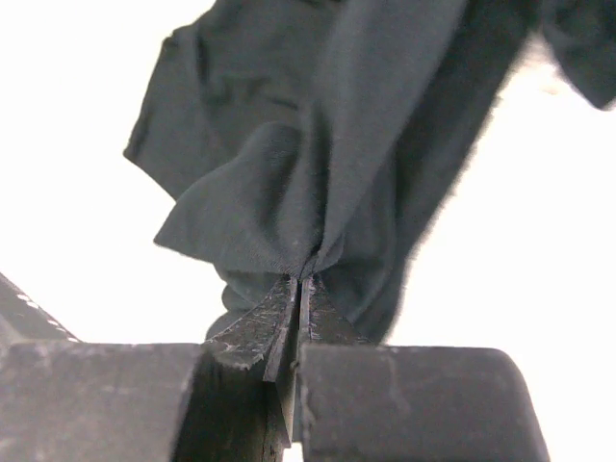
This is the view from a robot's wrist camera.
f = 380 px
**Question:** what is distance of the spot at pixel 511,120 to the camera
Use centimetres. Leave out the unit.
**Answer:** 25.7

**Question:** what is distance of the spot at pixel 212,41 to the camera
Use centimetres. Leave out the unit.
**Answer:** 27.7

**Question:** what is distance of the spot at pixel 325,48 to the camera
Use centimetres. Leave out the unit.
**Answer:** 26.4

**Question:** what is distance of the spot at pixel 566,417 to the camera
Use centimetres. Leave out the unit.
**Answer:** 29.8

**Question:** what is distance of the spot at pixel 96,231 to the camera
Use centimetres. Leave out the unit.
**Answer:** 33.3

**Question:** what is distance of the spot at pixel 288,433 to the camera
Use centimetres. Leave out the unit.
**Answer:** 7.3

